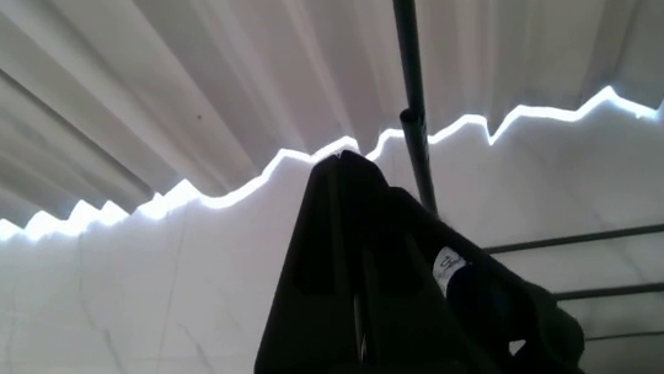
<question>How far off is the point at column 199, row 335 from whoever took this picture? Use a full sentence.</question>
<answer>The point at column 199, row 335 lies at roughly 48.0 inches from the camera.</answer>
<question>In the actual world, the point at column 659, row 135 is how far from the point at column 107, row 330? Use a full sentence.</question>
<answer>Between the point at column 659, row 135 and the point at column 107, row 330, the distance is 70.2 inches.</answer>
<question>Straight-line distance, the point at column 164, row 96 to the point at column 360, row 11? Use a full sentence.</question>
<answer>Going straight from the point at column 164, row 96 to the point at column 360, row 11 covers 23.4 inches.</answer>
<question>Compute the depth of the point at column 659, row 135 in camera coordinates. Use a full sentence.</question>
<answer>Measured from the camera, the point at column 659, row 135 is 45.4 inches away.</answer>
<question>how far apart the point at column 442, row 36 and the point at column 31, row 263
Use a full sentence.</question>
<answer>distance from the point at column 442, row 36 to the point at column 31, row 263 is roughly 66.4 inches</answer>
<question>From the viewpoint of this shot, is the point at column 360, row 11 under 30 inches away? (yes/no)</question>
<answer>no</answer>
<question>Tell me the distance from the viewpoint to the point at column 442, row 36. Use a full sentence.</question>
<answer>The camera's distance to the point at column 442, row 36 comes out to 42.7 inches.</answer>
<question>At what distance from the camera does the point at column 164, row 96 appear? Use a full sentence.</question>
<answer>The point at column 164, row 96 is at a depth of 43.8 inches.</answer>
